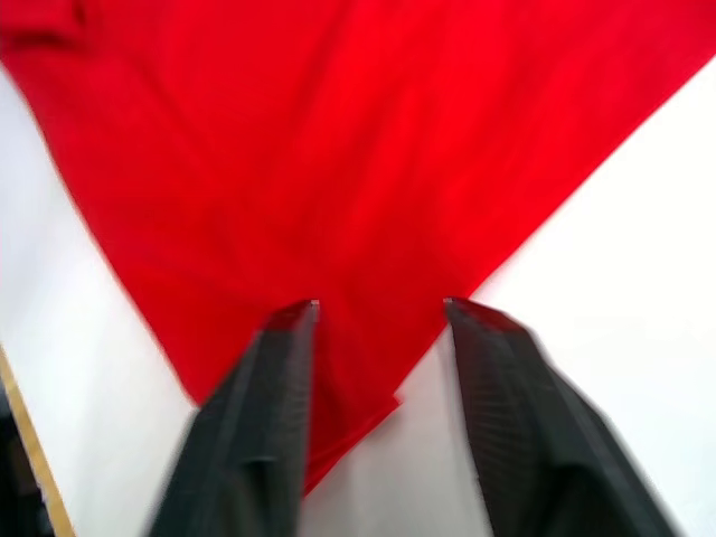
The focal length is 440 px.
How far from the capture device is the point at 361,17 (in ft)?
0.553

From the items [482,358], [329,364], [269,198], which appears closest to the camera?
[482,358]

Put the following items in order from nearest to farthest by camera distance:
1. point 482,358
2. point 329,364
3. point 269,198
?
1. point 482,358
2. point 329,364
3. point 269,198

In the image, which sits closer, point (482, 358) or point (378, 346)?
point (482, 358)

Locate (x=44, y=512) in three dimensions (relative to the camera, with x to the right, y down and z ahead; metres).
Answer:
(-0.092, 0.072, 0.127)

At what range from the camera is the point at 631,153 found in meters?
0.114

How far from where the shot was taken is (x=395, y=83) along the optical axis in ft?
0.479

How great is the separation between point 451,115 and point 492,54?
0.028 metres

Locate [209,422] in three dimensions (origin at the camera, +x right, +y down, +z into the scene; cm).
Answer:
(-2.1, 2.2, 6.2)

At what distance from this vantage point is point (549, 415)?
61 millimetres

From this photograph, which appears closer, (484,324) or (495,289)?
(484,324)

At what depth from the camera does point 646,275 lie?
0.332ft

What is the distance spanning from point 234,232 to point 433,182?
0.064 m

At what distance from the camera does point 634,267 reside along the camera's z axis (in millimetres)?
102

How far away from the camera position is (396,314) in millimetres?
108

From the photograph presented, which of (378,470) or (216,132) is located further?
(216,132)

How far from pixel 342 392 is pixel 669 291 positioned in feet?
0.255

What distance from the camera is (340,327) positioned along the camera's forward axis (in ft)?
0.353

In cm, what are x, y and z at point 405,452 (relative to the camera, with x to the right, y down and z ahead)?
(1.0, 4.0, 9.3)

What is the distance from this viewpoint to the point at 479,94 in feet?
0.442

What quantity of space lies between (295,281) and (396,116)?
61mm

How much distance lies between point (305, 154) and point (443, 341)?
7.9 cm

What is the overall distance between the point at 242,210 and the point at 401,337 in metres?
0.071
